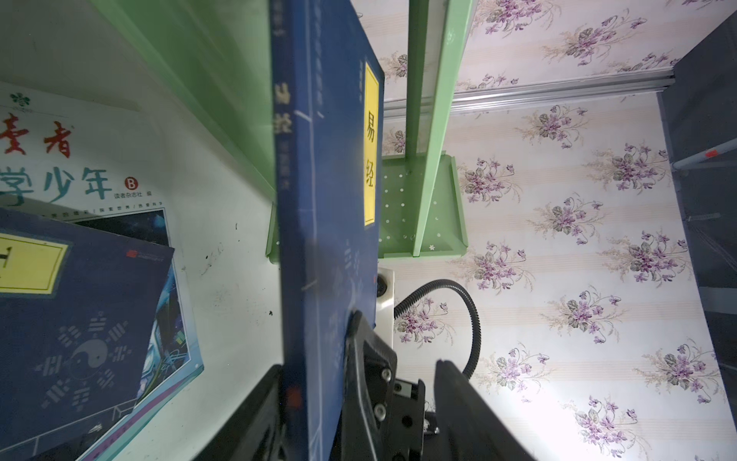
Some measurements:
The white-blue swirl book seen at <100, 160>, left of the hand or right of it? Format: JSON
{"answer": "left"}
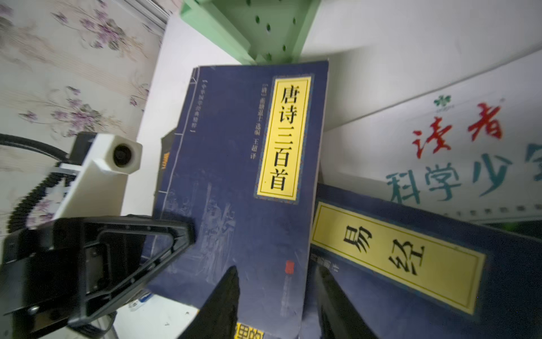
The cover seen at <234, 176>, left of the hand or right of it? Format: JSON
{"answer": "left"}
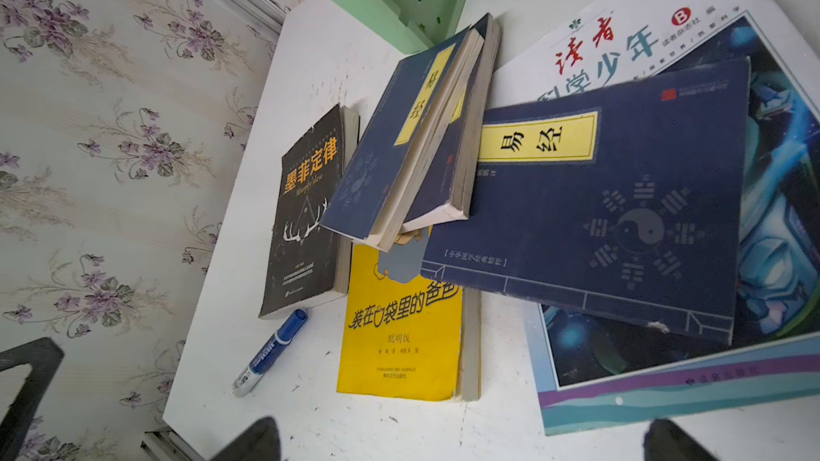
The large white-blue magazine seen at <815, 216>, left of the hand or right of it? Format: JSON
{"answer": "right"}
